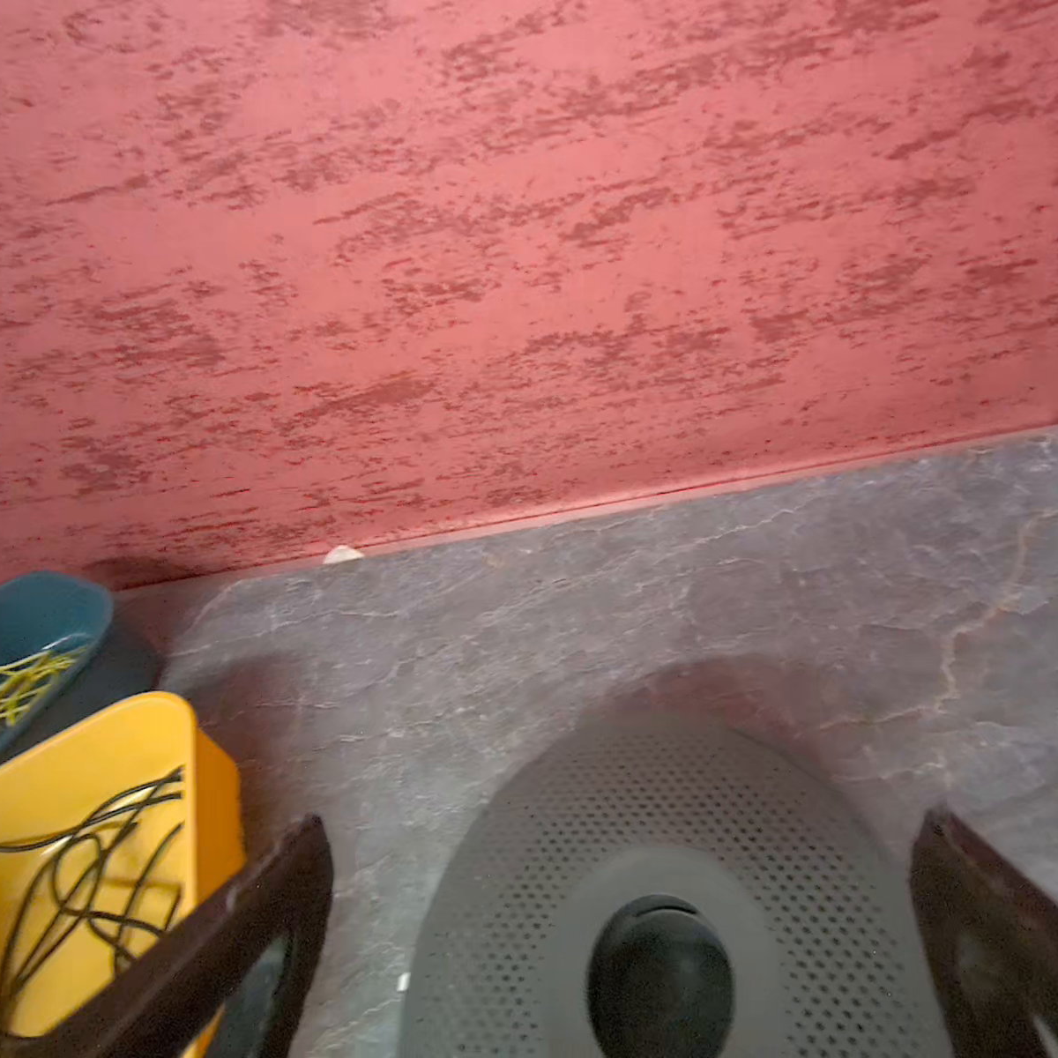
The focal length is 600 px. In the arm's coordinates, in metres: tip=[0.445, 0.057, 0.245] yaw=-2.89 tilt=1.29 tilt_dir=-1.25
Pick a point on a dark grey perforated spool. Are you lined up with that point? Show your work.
Dark grey perforated spool: pixel (654, 806)
Where the gripper would land if lowered vertically: (715, 1036)
Gap right in the picture: about -0.016 m
Gap up in the picture: about 0.072 m
Picture right, in the arm's axes = (cos(yaw), sin(yaw)) = (cos(-2.89), sin(-2.89)) = (-0.969, -0.249)
Picture up, in the arm's axes = (-sin(yaw), cos(yaw)) = (0.249, -0.969)
Move = gap right * picture right + gap up * picture up = -0.016 * (-0.969, -0.249) + 0.072 * (0.249, -0.969) = (0.033, -0.066) m
Target = tip + move = (0.445, 0.057) + (0.033, -0.066) = (0.478, -0.009) m
Distance to move = sqrt(0.033^2 + (-0.066)^2) = 0.074 m
Lined up (within 0.02 m)? 0.074 >= 0.02, so no
